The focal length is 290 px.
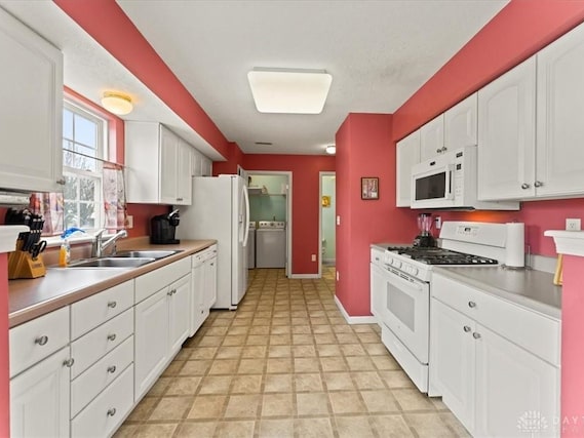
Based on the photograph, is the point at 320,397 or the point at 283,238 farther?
the point at 283,238

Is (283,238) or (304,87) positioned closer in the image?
(304,87)

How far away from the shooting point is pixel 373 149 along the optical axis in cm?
333

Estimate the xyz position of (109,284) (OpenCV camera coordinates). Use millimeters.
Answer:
(-910, 328, 1508)

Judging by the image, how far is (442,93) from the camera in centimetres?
226

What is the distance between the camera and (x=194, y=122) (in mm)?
3058

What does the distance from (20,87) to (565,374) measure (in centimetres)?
239

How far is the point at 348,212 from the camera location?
11.0 feet

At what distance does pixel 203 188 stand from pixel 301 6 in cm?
252

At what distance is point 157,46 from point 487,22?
6.92 ft

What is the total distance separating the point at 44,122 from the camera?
4.74ft

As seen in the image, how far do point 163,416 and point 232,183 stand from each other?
2.55m

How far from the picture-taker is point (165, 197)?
118 inches

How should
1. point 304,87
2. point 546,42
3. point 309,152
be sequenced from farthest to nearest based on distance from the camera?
1. point 309,152
2. point 304,87
3. point 546,42

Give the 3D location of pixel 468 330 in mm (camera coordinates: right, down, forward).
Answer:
(924, 584, 1504)

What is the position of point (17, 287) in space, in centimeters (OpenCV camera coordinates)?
(-122, 31, 136)

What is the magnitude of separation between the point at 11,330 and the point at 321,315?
2.99 meters

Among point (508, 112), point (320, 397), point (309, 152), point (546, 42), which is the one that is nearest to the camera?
point (546, 42)

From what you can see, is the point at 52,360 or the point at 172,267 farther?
the point at 172,267

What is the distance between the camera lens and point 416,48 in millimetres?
2028

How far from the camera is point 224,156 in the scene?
15.0 feet

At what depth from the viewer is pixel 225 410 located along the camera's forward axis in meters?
1.84

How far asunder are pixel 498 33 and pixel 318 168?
415cm
